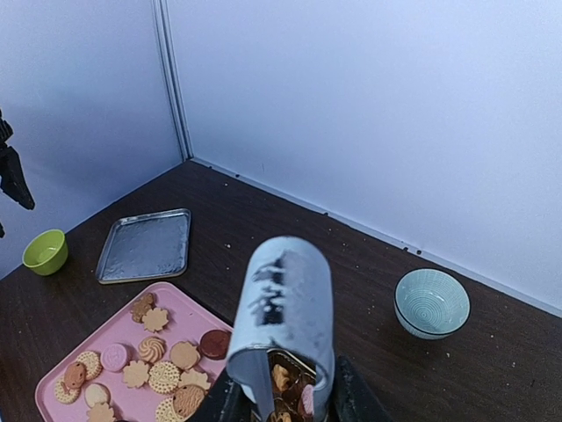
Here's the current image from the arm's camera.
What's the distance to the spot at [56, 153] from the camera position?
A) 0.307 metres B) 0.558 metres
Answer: B
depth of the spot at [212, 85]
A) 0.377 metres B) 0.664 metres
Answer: B
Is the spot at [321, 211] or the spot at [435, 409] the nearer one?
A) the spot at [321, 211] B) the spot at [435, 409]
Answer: B
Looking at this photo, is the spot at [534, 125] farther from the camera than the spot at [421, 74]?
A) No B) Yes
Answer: A
